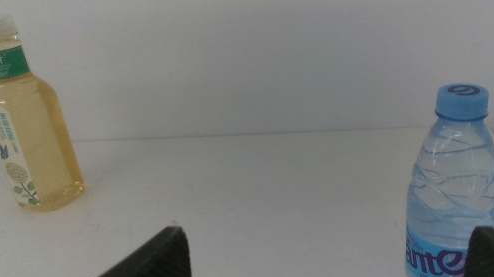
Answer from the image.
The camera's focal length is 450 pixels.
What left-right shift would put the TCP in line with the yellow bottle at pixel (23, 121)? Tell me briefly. 11 inches left or so.
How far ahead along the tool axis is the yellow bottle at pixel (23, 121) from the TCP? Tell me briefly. 13 inches.
